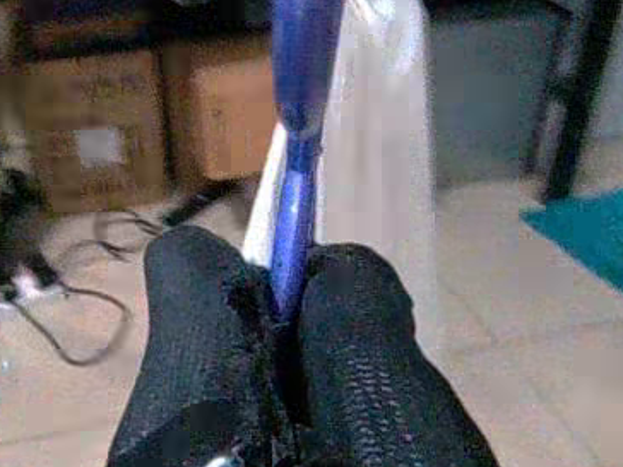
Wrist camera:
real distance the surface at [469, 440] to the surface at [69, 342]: 1246 mm
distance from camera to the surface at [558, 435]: 1094 mm
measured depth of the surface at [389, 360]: 70 mm
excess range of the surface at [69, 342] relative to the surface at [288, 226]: 1127 mm
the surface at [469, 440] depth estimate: 68 mm
